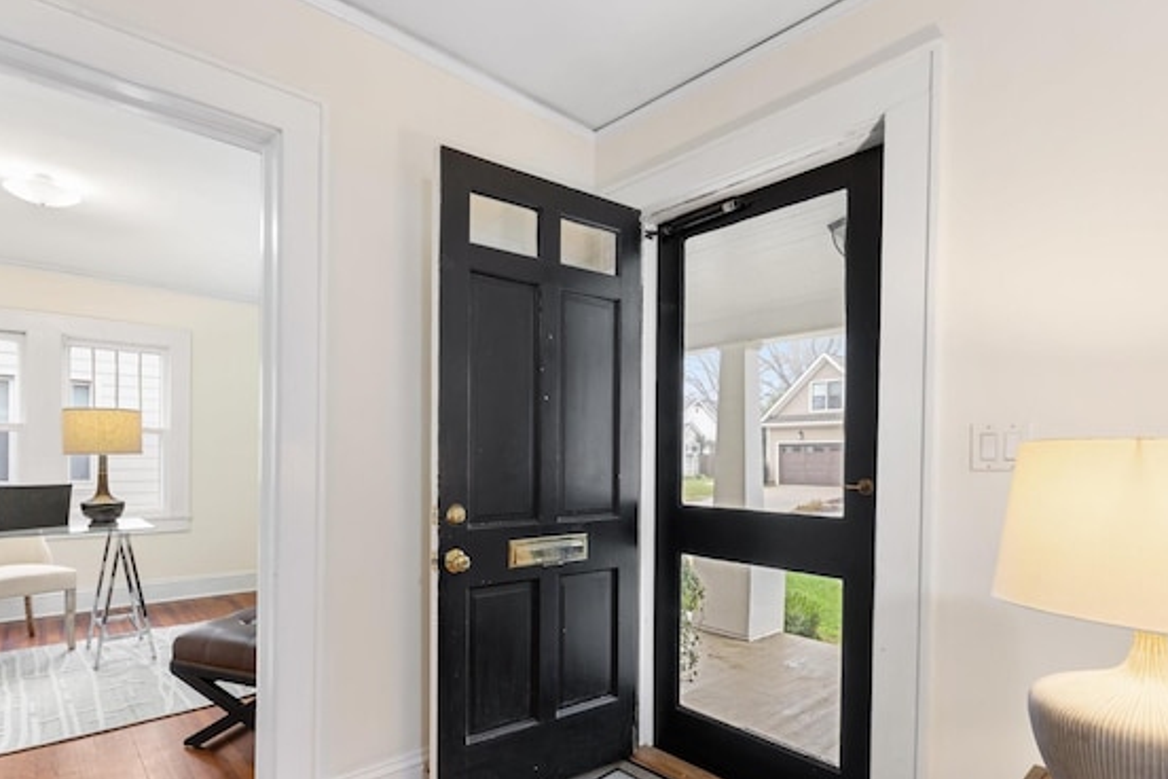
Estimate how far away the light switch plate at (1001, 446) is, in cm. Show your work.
Opposite edges: (969, 439), (1026, 439)
True size ≈ 14.3 cm
Size in the image = 1026 - 969 = 57 px
Focal length ≈ 620 px
Distance from the camera = focal length · true size / size in the image = 620 · 14.3 / 57 = 155.5 cm
